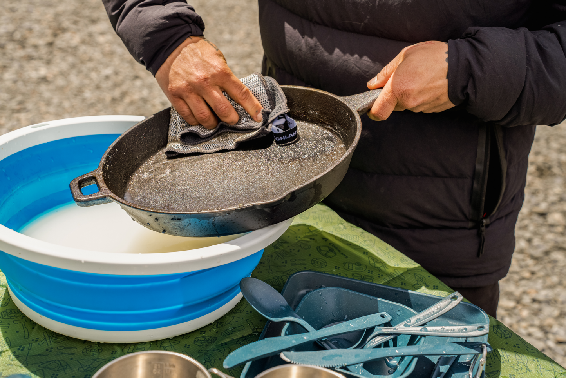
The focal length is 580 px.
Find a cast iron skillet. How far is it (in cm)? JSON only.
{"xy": [230, 171], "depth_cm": 73.2}
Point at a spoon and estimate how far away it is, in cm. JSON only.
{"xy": [278, 308], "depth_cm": 61.8}
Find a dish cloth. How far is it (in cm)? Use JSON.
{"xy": [237, 130], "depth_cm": 79.6}
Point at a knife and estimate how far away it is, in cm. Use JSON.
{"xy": [380, 353], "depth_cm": 54.0}
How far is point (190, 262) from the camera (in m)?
0.57
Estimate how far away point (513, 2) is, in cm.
72.1
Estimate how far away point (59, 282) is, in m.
0.59
